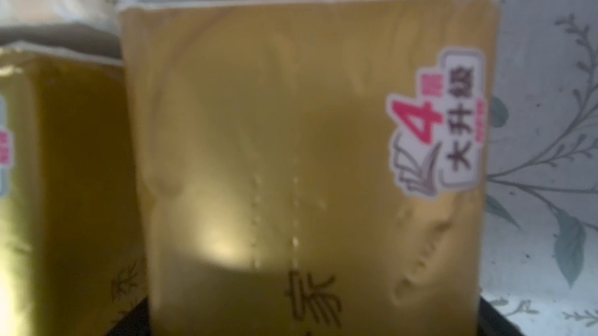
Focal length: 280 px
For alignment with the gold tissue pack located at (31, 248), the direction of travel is left.
